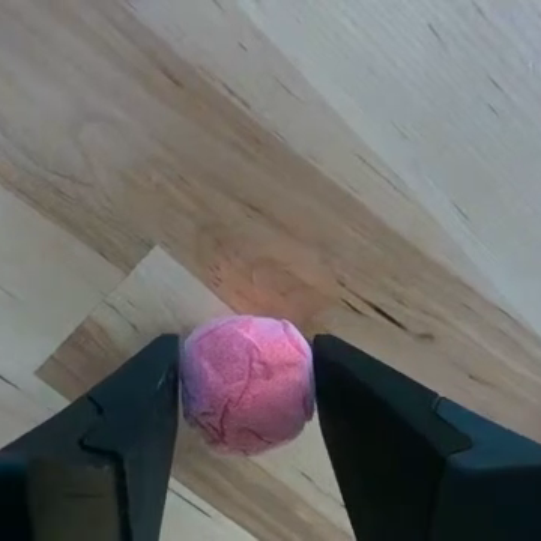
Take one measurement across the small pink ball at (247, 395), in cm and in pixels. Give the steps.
Actual size ≈ 2.8 cm
Opposite edges: (247, 316), (247, 454)
Size in pixels = 454 - 316 = 138 px
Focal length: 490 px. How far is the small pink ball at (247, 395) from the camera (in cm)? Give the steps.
Distance = focal length × actual size / size in pixels = 490 × 2.8 / 138 = 9.9 cm
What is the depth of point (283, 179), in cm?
10.1
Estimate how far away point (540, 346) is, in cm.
11.3
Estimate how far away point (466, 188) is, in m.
0.10
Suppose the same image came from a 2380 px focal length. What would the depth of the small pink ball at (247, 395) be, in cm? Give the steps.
Distance = focal length × actual size / size in pixels = 2380 × 2.8 / 138 = 48.3 cm
